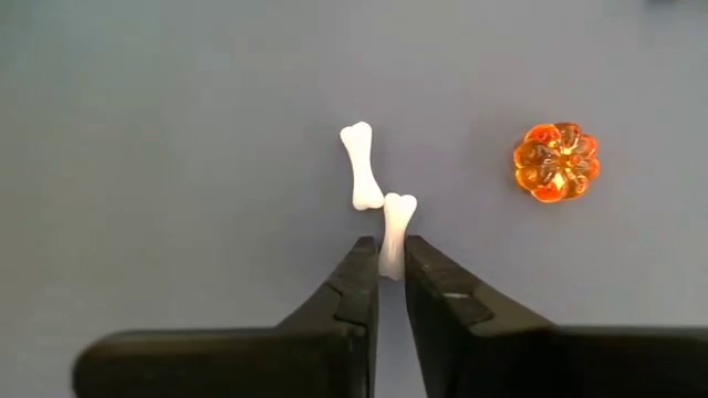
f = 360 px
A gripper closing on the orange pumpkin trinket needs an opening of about 2.4 cm.
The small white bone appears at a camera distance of 10.4 cm.
